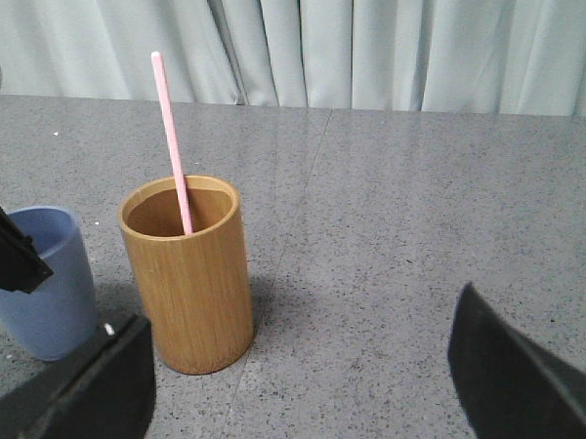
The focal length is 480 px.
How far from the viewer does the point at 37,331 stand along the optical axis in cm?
35.4

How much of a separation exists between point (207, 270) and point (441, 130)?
492 mm

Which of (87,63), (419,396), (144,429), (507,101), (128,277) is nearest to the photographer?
(144,429)

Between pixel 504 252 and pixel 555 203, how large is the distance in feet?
0.375

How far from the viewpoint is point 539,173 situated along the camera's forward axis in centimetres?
58.6

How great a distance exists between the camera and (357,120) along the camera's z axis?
2.407 ft

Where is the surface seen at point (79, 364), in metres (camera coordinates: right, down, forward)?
(-0.039, 0.026, 0.088)

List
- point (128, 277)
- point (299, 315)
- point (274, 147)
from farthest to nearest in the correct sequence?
point (274, 147) > point (128, 277) > point (299, 315)

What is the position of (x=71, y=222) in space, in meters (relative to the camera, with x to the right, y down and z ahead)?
(-0.166, 0.003, 0.361)

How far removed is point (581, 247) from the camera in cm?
47.2

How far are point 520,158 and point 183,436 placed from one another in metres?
0.514

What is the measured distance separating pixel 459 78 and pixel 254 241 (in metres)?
0.424

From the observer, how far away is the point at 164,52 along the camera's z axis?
2.553ft

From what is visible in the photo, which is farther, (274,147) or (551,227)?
(274,147)

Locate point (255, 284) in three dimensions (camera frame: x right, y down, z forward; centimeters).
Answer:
(-3.5, 6.1, 44.9)

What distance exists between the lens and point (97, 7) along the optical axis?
76.2cm

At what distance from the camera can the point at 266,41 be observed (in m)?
0.740

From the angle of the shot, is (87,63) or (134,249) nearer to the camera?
(134,249)

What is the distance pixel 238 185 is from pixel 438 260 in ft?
0.841

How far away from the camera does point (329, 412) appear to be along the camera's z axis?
0.341 metres

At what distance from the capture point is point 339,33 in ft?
2.302

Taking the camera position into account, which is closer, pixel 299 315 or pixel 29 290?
pixel 29 290

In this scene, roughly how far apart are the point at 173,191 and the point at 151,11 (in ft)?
1.645
